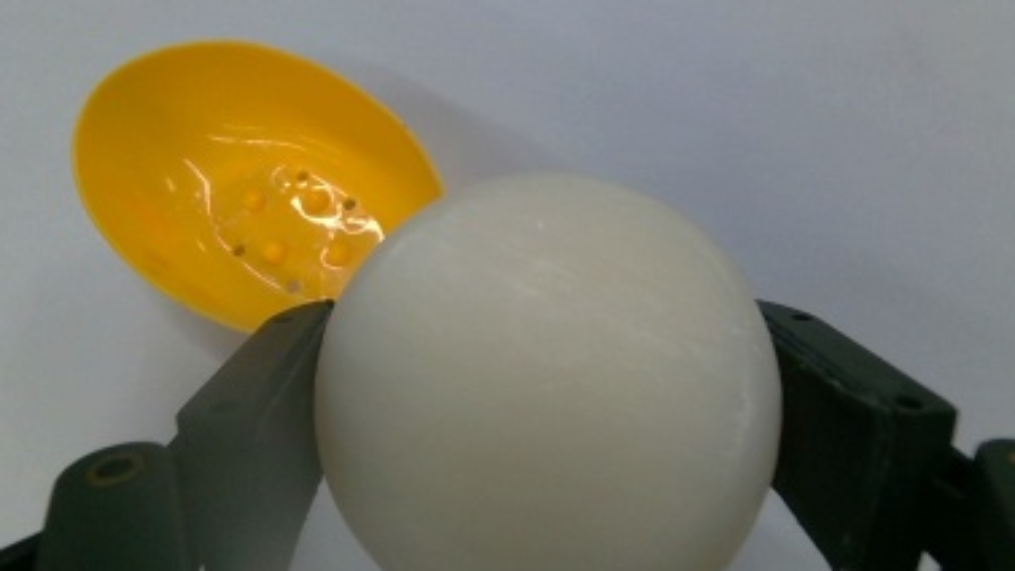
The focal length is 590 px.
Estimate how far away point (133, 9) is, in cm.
26.2
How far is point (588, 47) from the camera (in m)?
0.223
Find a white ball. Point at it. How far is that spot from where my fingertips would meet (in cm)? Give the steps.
Where the fingertips would meet: at (529, 335), depth: about 11.2 cm
White ball: at (550, 394), depth: about 7.1 cm
Ahead = object depth - fingertip depth = 7.1 - 11.2 = -4.1 cm
Right of the fingertips: about -0.1 cm
Down from the fingertips: about 0.5 cm
Distance = sqrt(ahead^2 + right^2 + down^2) = sqrt((-4.1)^2 + (-0.1)^2 + 0.5^2) = 4.1 cm
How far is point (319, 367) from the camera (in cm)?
8.4
